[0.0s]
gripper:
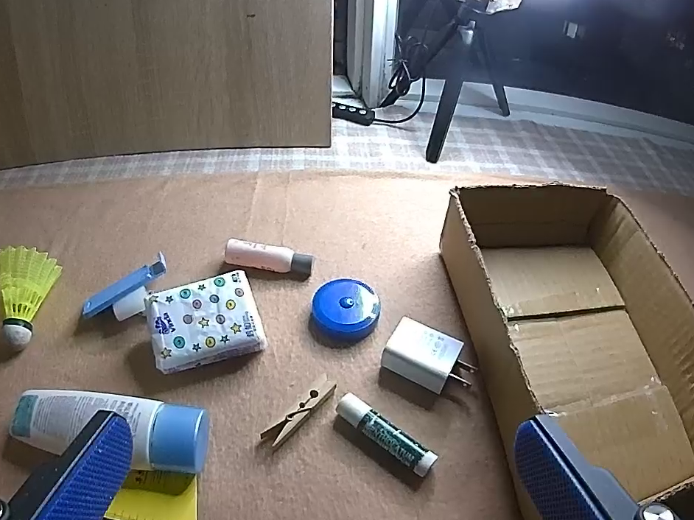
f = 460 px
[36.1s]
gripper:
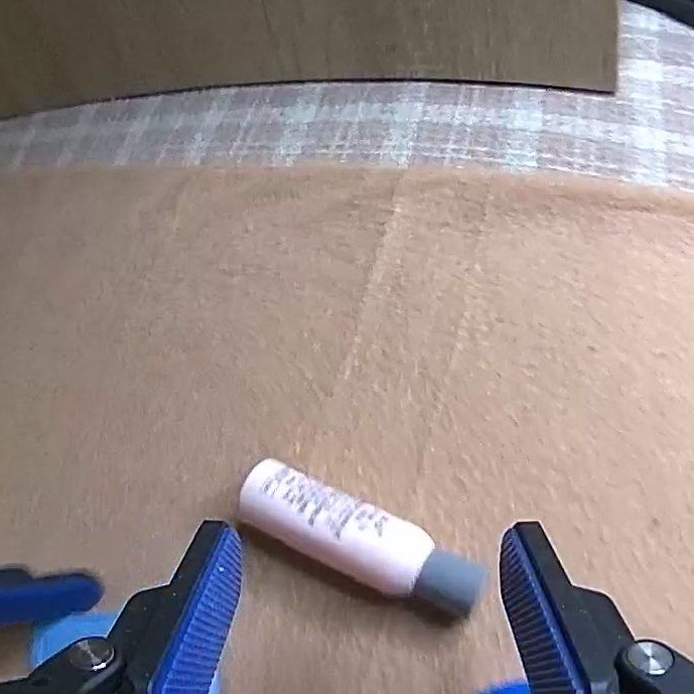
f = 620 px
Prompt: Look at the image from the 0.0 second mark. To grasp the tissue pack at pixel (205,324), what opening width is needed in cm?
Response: 7.6 cm.

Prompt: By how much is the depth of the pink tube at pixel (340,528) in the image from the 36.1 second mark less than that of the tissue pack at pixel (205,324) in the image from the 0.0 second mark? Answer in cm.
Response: 13.5 cm.

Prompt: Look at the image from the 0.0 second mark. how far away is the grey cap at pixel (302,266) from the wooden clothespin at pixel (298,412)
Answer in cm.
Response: 12.3 cm.

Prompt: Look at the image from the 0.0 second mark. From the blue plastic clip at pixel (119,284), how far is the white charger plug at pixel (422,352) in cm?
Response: 23.3 cm.

